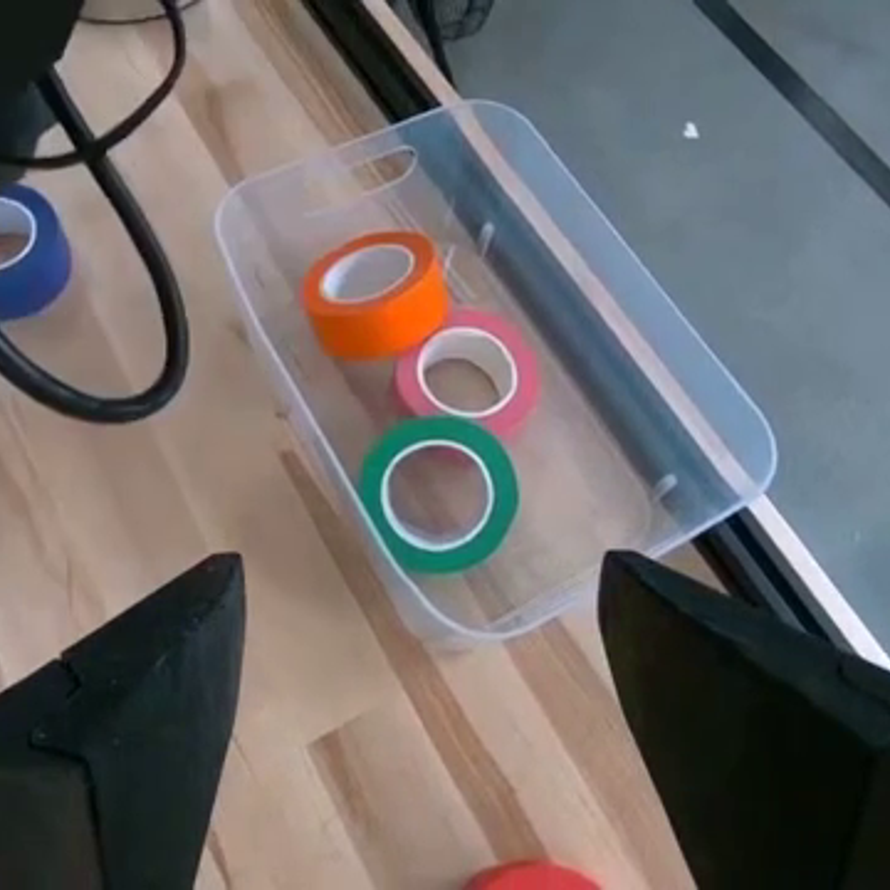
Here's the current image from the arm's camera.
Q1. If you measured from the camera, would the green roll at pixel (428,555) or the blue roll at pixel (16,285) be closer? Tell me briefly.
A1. The green roll is nearer.

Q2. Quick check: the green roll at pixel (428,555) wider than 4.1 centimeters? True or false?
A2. True.

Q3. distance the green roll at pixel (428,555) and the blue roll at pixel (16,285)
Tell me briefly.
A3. It's about 21.8 centimeters.

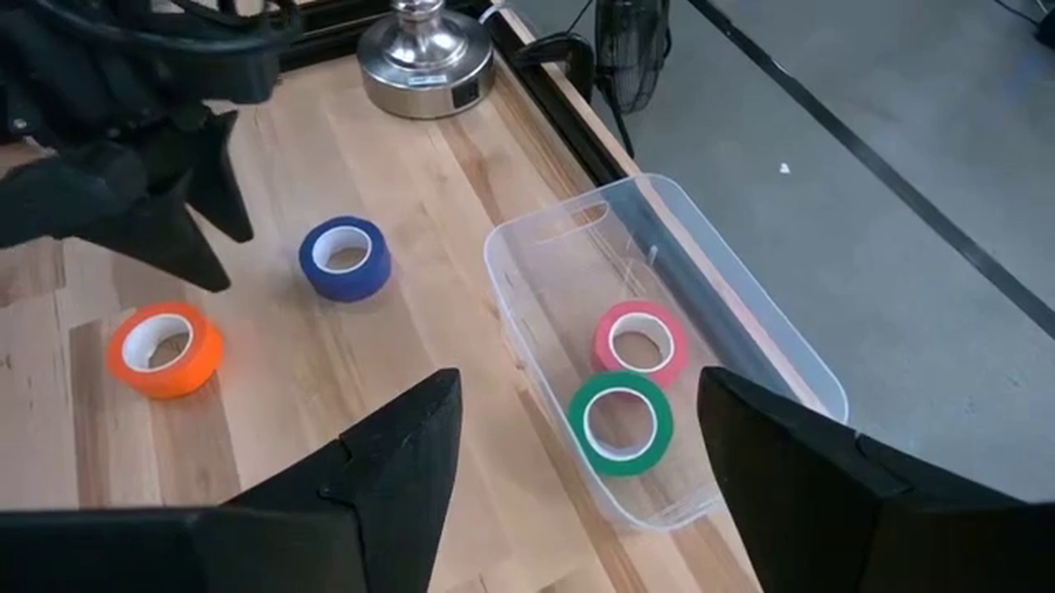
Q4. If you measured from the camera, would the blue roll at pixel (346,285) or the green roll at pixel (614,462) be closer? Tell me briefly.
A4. The green roll is nearer.

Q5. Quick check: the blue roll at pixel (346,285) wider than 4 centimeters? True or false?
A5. True.

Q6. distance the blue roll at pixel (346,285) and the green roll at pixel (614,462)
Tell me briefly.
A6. It's about 21.9 centimeters.

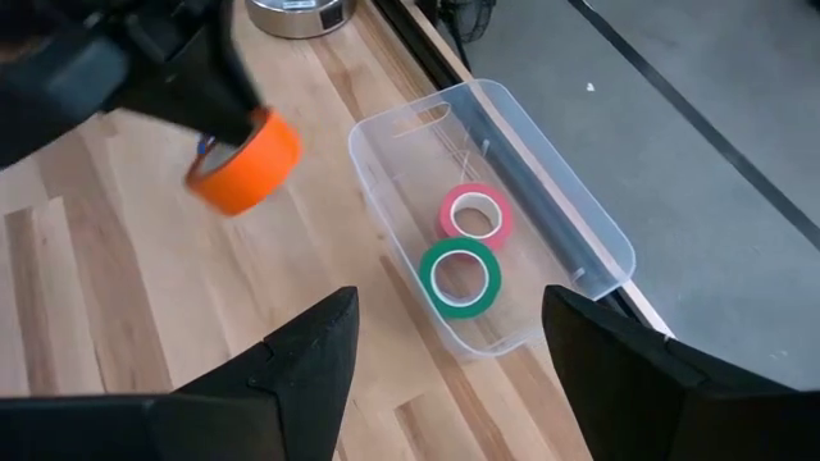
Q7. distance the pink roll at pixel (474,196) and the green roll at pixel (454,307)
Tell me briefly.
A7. It's about 10.0 centimeters.

